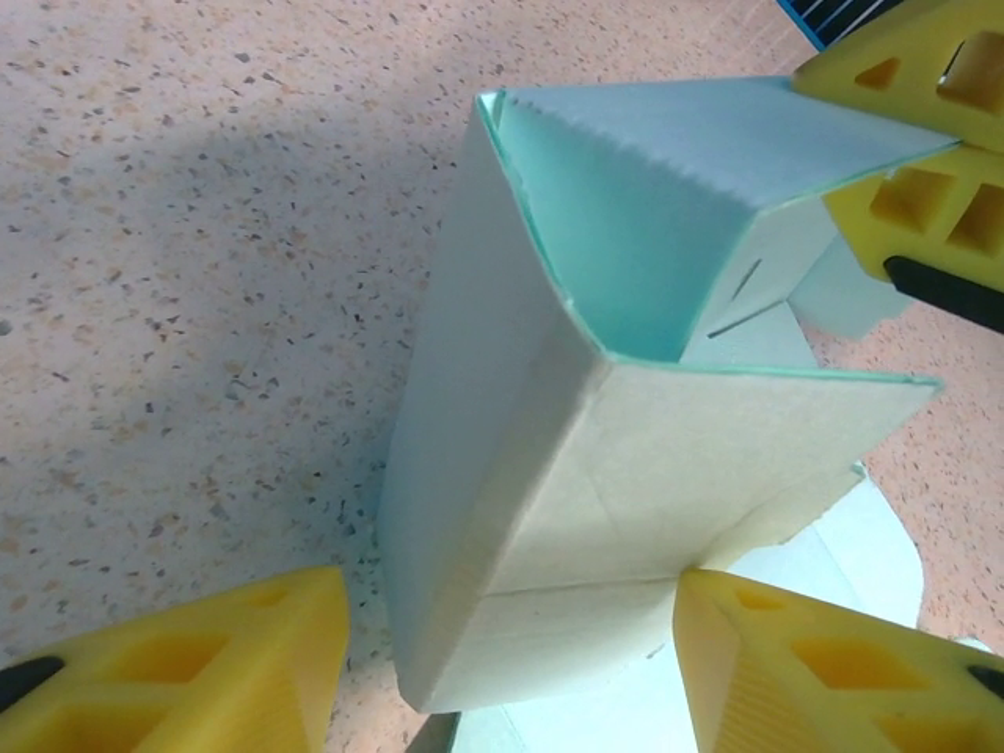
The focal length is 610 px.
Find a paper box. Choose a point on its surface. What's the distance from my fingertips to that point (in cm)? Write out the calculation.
Where the fingertips would meet: at (510, 600), depth ≈ 9.3 cm
Paper box: at (628, 455), depth ≈ 6.6 cm
Forward = object depth − fingertip depth = 6.6 − 9.3 = -2.7 cm
Right of the fingertips ≈ 1.2 cm
Down from the fingertips ≈ -2.6 cm
Distance = √(forward² + right² + down²) = √((-2.7)² + 1.2² + (-2.6)²) = 3.9 cm
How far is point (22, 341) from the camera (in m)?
0.124
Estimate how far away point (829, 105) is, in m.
0.104
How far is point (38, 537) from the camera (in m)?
0.112
